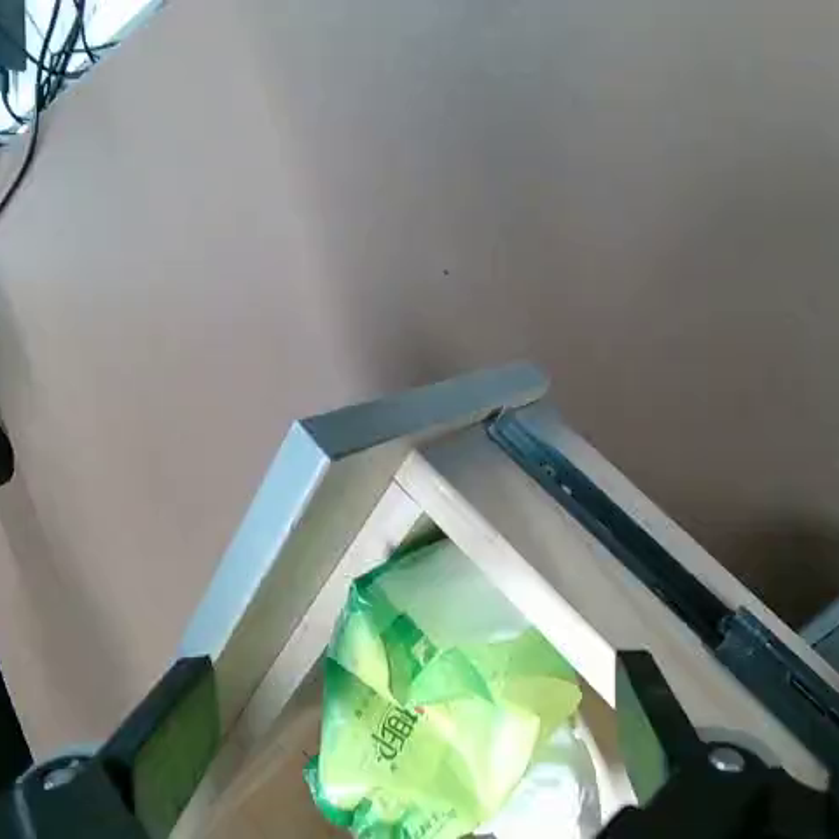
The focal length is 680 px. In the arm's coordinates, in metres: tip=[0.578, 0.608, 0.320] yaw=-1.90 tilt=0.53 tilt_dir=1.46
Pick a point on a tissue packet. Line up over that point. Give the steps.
Tissue packet: at (432, 698)
Where the gripper would land: (538, 553)
Offset right in the image ≈ -0.025 m
Offset up in the image ≈ -0.047 m
Image right, in the arm's axes = (cos(yaw), sin(yaw)) = (cos(-1.90), sin(-1.90)) = (-0.323, -0.946)
Image up, in the arm's axes = (-sin(yaw), cos(yaw)) = (0.946, -0.323)
Move = offset right × image right + offset up × image up = -0.025 × (-0.323, -0.946) + (-0.047) × (0.946, -0.323) = (-0.036, 0.039) m
New position = tip + move = (0.578, 0.608) + (-0.036, 0.039) = (0.542, 0.647) m
Length of the move = √((-0.036)² + 0.039²) = 0.053 m
Lined up already (within 0.02 m)? 0.053 ≥ 0.02, so no
